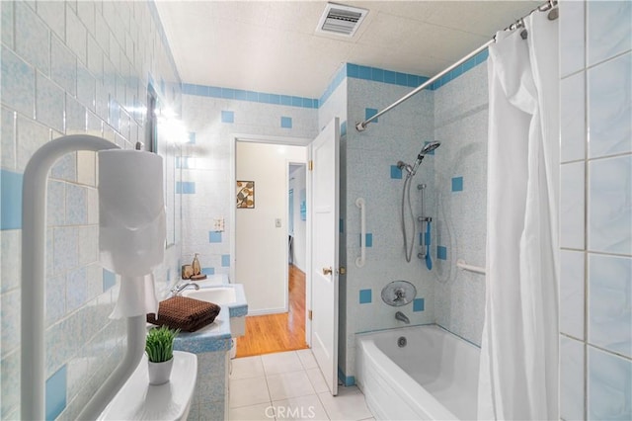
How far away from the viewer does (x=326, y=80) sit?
241cm

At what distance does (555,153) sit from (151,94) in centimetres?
175

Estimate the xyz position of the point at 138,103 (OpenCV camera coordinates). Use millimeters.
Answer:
(-783, -473, 1247)

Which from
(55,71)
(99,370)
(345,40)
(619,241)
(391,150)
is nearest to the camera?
(619,241)

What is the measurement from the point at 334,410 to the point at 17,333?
182cm

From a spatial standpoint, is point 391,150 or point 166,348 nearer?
point 166,348

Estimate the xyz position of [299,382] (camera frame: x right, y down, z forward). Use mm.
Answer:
(-122, 1295, 2121)

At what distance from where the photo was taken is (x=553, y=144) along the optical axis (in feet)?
2.60

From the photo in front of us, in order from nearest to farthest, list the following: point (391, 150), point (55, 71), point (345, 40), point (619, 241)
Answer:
point (619, 241) < point (55, 71) < point (345, 40) < point (391, 150)

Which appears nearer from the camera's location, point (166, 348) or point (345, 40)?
point (166, 348)

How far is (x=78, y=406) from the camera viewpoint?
743mm

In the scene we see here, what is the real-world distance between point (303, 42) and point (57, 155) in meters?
1.83

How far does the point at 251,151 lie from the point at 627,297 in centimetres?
344

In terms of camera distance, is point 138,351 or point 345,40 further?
point 345,40

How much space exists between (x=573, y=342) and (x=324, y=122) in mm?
2399

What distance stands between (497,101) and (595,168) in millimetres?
580

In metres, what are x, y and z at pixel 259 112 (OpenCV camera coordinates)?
(-0.53, -0.92, 2.63)

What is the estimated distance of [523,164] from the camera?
910mm

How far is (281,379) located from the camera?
2.16 m

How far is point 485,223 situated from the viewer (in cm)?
182

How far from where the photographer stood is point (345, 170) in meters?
2.13

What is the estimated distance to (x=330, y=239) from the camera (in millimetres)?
2049

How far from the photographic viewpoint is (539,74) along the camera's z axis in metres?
0.81
